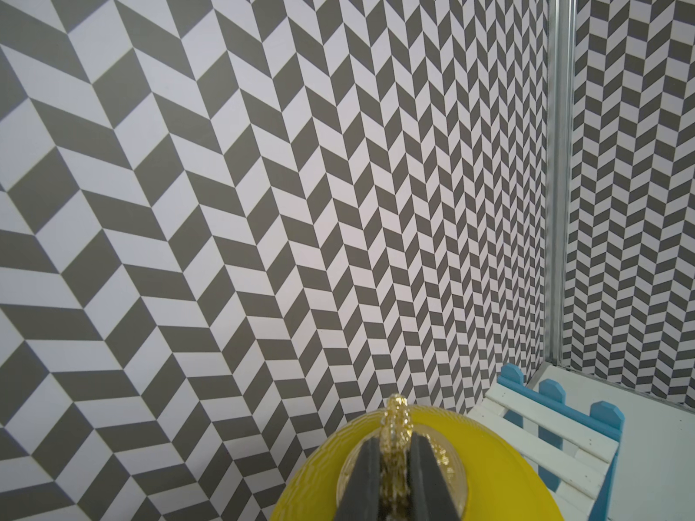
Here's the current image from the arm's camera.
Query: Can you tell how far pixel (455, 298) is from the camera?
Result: Approx. 401 millimeters.
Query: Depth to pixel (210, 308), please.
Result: Approx. 215 millimeters.
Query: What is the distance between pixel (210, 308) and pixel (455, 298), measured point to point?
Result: Approx. 314 millimeters.
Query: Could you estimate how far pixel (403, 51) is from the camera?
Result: Approx. 297 millimeters.
